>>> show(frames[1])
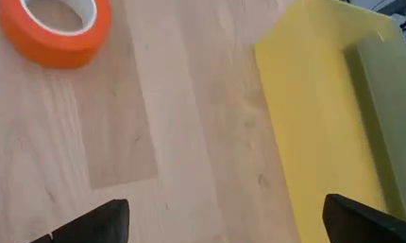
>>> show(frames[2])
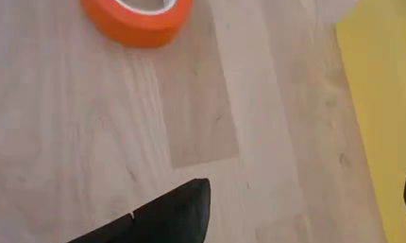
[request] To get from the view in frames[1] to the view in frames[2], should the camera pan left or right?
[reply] Left
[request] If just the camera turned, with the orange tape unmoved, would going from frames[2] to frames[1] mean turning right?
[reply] Yes
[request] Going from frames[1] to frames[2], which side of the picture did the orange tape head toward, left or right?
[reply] Right
